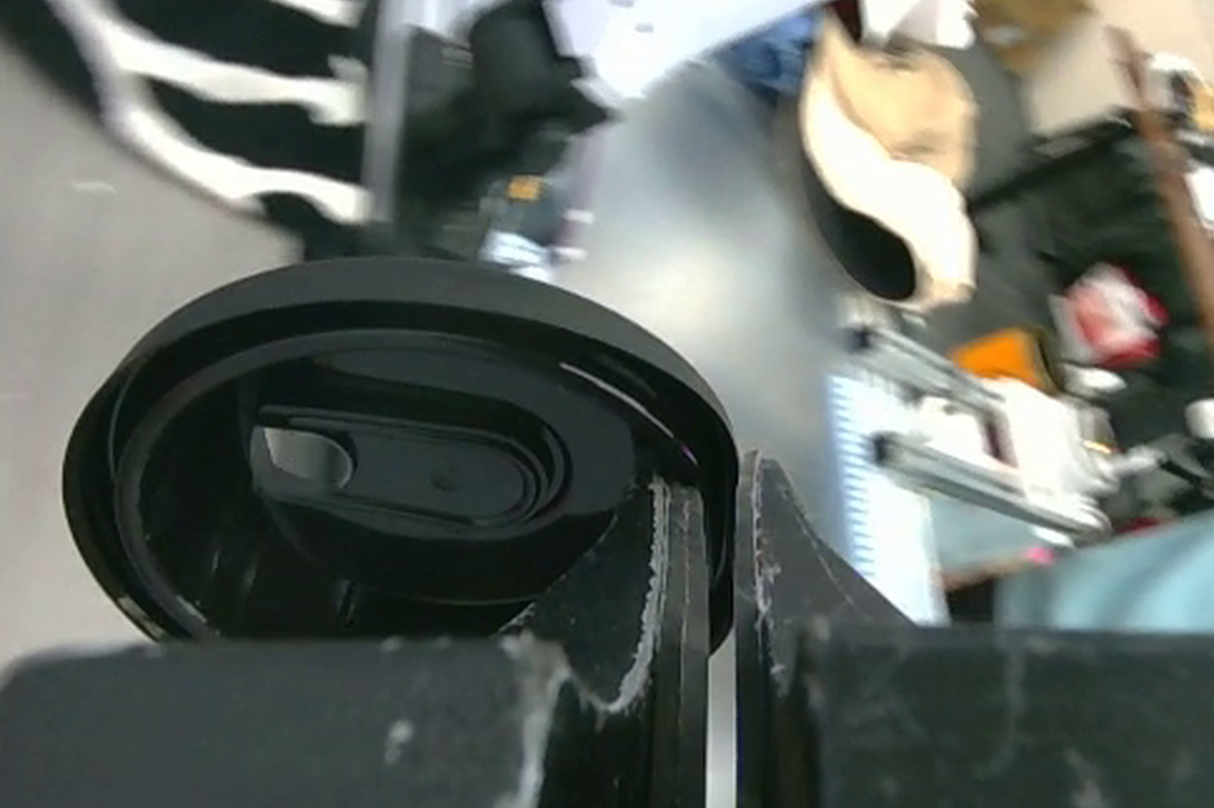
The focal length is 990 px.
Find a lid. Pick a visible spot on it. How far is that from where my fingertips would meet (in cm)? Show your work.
Where the fingertips would meet: at (713, 463), depth ≈ 14.9 cm
Lid: at (351, 449), depth ≈ 13.7 cm
Forward = object depth - fingertip depth = 13.7 - 14.9 = -1.2 cm
Right of the fingertips ≈ -5.1 cm
Down from the fingertips ≈ -0.3 cm
Distance = √(forward² + right² + down²) = √((-1.2)² + (-5.1)² + (-0.3)²) = 5.2 cm
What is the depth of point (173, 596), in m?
0.14
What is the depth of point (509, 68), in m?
0.53
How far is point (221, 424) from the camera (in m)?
0.13
